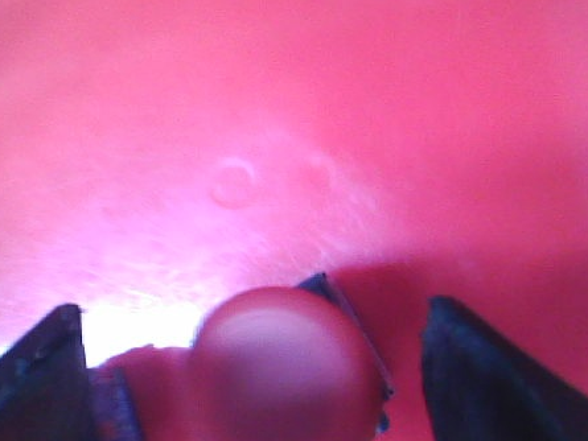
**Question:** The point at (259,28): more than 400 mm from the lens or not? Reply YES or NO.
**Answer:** NO.

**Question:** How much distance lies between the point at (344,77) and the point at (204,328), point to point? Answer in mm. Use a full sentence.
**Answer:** The direct distance between the point at (344,77) and the point at (204,328) works out to 107 mm.

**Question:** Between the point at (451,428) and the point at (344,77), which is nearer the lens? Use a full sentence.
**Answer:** Of the point at (344,77) and the point at (451,428), nearest the camera position is the point at (451,428).

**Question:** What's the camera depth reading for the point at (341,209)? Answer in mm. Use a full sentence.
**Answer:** Measured from the camera, the point at (341,209) is 204 mm away.

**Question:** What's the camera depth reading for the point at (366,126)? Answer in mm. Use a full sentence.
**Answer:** Seen from the camera, the point at (366,126) lies at a depth of 205 mm.

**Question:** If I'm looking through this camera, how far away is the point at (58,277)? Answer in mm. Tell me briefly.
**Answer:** The scene depth at the point at (58,277) is 214 mm.

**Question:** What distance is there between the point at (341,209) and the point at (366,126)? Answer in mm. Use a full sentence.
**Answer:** The point at (341,209) and the point at (366,126) sit about 27 mm from each other.

